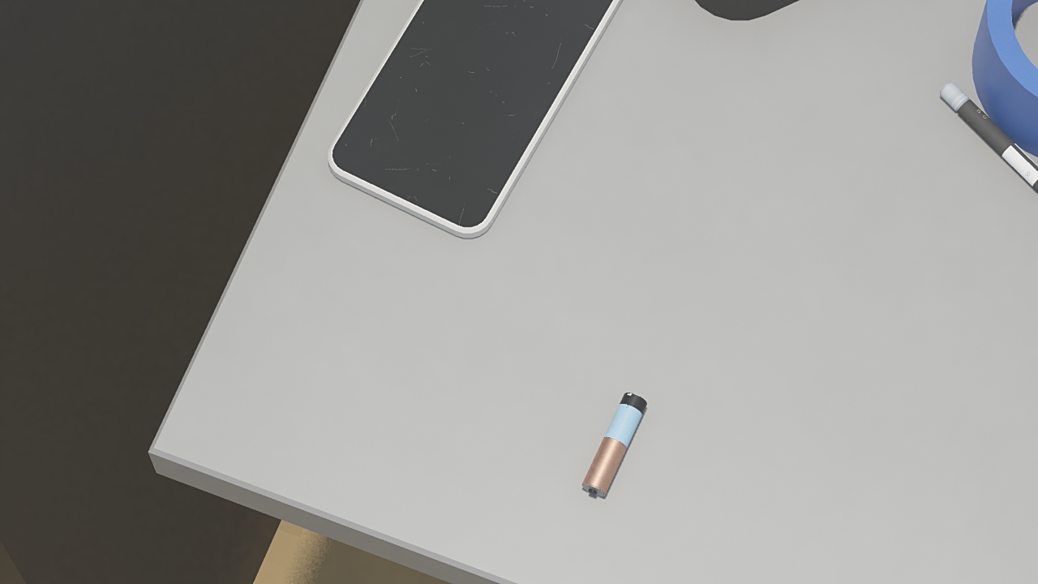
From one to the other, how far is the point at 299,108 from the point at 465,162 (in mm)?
443

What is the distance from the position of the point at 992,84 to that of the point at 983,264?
0.253ft

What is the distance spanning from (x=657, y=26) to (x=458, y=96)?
0.312ft

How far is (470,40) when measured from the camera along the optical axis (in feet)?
4.008

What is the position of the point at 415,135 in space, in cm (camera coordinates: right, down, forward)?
(-4.5, -6.8, 120.4)

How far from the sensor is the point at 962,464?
1.150 m

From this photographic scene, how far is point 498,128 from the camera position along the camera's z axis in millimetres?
1205

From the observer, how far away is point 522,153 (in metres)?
1.200

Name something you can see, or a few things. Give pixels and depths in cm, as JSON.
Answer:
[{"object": "battery", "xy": [614, 444], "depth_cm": 114.5}]

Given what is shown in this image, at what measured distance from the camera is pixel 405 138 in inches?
47.39

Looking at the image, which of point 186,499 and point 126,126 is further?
point 186,499

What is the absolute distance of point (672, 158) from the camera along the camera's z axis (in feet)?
3.959

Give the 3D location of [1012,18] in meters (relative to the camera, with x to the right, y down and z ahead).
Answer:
(0.216, -0.120, 1.227)

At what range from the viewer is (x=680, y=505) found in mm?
1145

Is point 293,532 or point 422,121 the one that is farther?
point 293,532

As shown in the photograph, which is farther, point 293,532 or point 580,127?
point 293,532

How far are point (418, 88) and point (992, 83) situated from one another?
0.246 meters

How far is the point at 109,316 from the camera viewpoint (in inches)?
55.56
